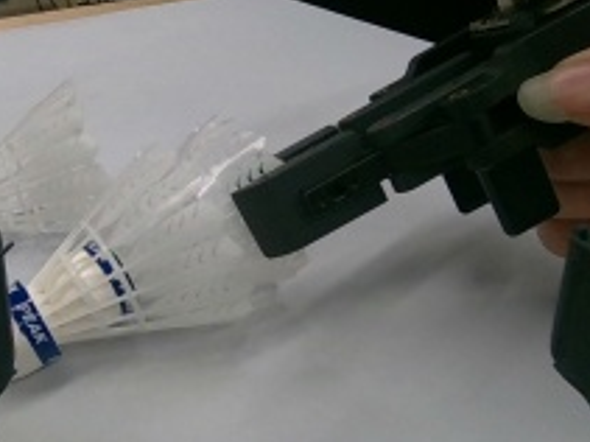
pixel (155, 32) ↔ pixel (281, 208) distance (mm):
342
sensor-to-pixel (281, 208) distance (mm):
176
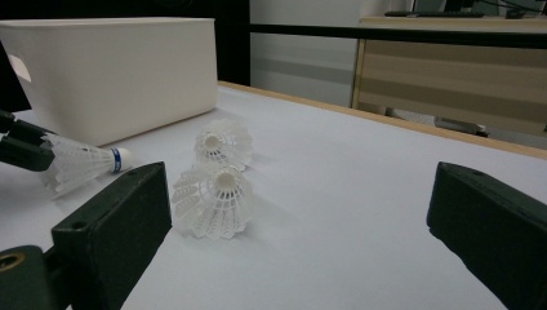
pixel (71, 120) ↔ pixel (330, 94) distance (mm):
1443
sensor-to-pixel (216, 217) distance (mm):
242
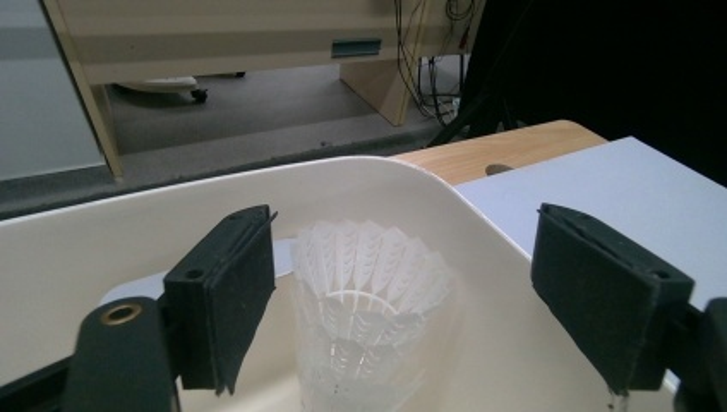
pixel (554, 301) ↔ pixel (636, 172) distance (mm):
503
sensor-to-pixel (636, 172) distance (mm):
481
